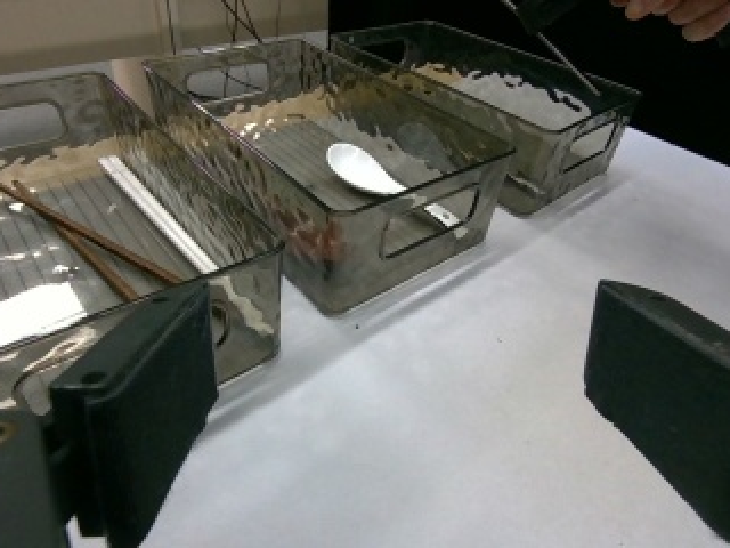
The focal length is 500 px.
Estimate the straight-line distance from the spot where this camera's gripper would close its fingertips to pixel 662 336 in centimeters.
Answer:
5.3

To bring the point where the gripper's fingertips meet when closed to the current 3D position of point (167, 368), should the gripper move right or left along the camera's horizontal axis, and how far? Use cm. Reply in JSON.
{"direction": "left", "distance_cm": 4.0}

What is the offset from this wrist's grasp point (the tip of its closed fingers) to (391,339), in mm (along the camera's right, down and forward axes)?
(6, 31, 179)

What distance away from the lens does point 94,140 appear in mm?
385

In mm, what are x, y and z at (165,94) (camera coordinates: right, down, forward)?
(-150, -135, 369)

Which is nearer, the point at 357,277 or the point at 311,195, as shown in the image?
the point at 311,195

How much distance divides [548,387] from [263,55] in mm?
368

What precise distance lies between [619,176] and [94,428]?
1.693 feet

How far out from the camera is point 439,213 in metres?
0.38

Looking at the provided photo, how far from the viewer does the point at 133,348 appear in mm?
72

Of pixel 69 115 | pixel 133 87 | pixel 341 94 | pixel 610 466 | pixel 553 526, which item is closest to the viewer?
pixel 553 526

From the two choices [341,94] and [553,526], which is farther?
[341,94]

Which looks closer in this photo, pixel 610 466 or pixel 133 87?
pixel 610 466

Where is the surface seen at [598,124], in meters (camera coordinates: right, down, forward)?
(0.188, -0.121, 0.398)

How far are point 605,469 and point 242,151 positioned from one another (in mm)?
265

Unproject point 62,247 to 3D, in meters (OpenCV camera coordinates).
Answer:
(-0.198, -0.017, 0.321)

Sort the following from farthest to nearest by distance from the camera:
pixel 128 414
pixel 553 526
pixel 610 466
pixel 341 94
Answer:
pixel 341 94, pixel 610 466, pixel 553 526, pixel 128 414

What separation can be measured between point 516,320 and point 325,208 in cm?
14.6

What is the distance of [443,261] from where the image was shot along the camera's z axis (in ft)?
1.14

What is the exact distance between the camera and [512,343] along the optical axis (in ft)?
0.98

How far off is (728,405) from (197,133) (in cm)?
35.0

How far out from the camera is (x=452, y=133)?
14.28 inches

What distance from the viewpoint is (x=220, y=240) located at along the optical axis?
0.29 metres

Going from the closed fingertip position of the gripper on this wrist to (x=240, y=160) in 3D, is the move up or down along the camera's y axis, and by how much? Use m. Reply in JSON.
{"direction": "up", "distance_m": 0.079}

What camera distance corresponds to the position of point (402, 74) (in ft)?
1.43

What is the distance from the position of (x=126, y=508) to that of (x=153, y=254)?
0.28 metres

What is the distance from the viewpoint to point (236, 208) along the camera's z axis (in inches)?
10.20
